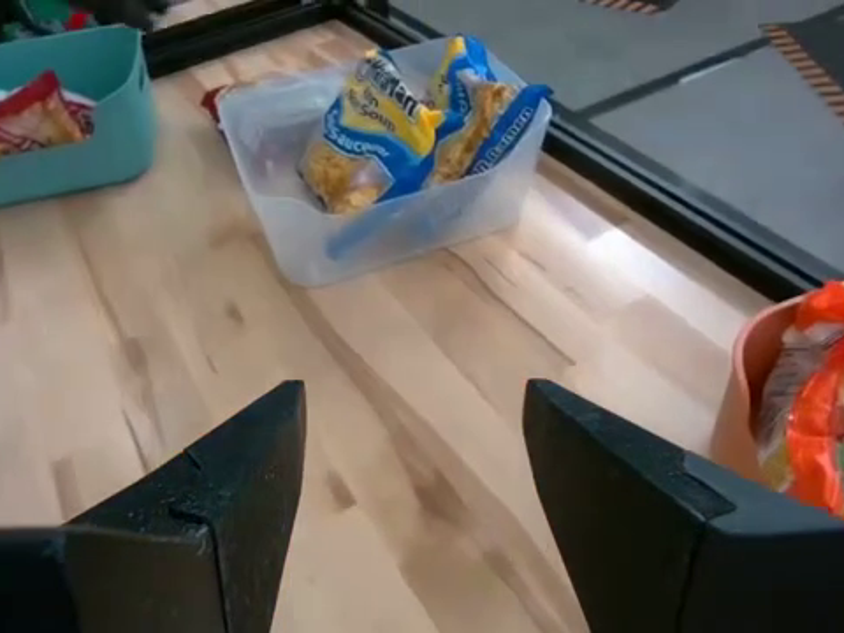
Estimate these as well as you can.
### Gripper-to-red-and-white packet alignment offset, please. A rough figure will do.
Aiming the tool tip at the red-and-white packet without moving forward requires 27 centimetres to the left and 4 centimetres up.

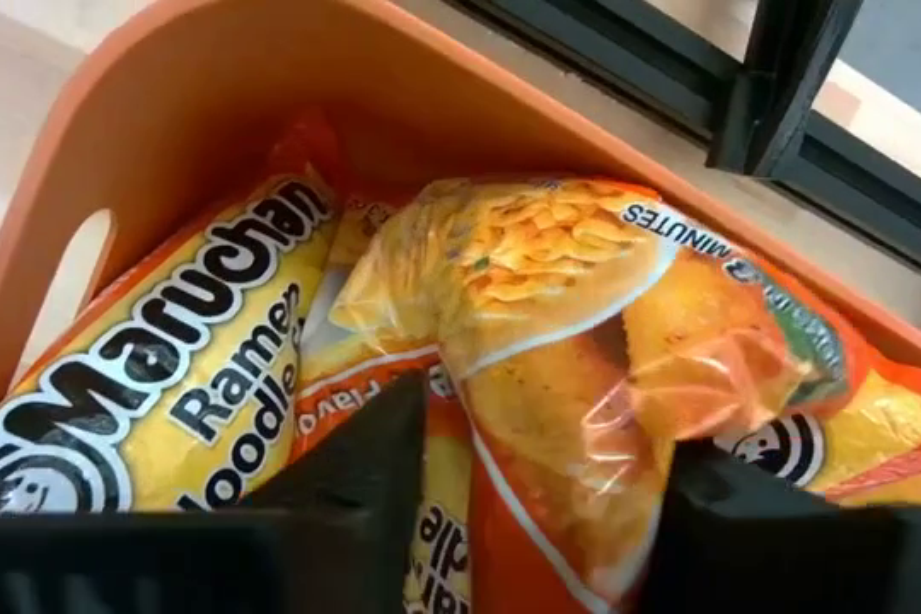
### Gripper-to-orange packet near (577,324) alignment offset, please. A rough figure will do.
Aiming the tool tip at the orange packet near (577,324) without moving forward requires 1 centimetre to the right and 3 centimetres up.

